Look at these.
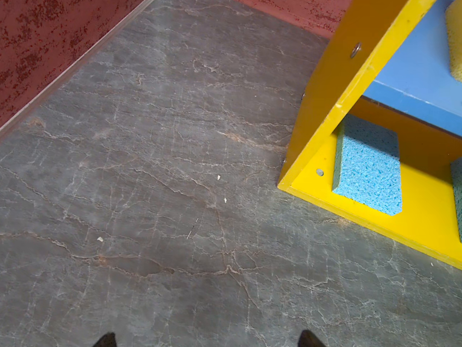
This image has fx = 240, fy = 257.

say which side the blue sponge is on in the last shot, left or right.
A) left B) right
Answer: B
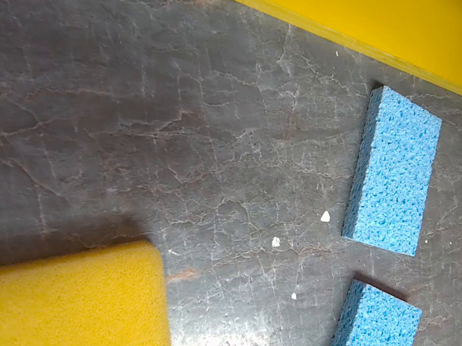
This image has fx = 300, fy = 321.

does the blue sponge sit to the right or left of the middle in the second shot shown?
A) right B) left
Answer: A
